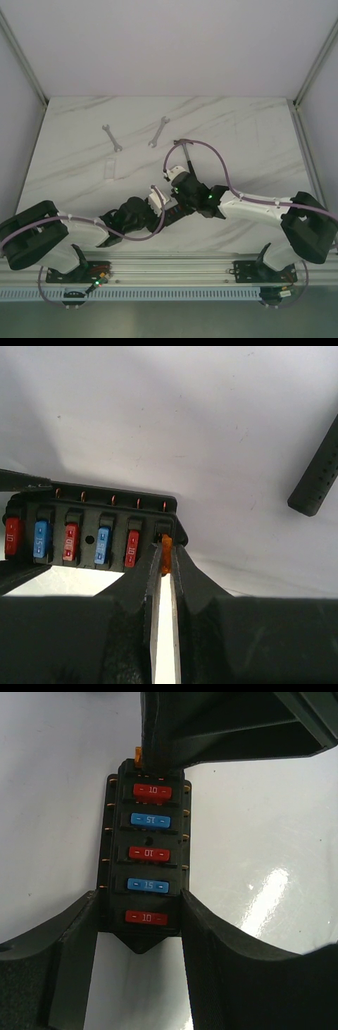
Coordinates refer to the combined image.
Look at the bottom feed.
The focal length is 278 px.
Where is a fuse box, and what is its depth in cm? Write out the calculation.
Location: (147, 853)
Edge pixels: (137, 952), (151, 774)
Size in pixels = √((151 - 137)² + (952 - 774)²) = 179 px
True size ≈ 9.7 cm
Distance from the camera = focal length · true size / size in pixels = 278 · 9.7 / 179 = 15.1 cm
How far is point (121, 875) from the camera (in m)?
0.14
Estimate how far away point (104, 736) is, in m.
0.18
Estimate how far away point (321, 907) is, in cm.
17.1
